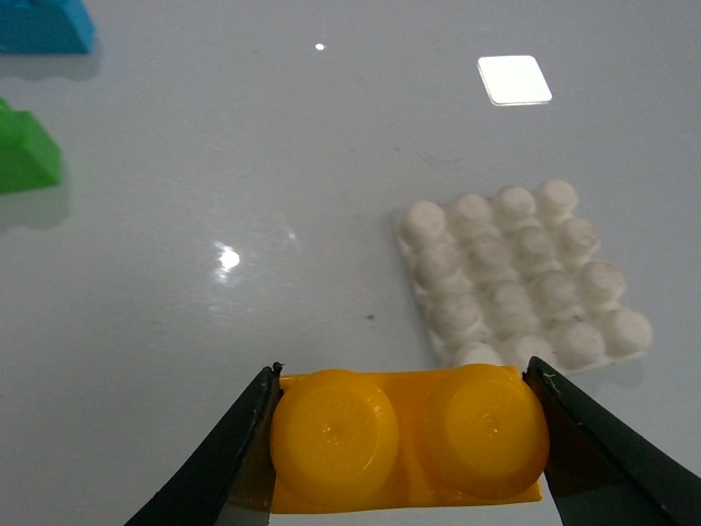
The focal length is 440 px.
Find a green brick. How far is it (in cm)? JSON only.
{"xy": [24, 153], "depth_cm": 26.0}
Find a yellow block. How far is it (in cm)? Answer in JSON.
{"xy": [408, 439], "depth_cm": 9.2}
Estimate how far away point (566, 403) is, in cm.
8.2
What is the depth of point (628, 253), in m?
0.309
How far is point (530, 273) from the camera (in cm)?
27.3
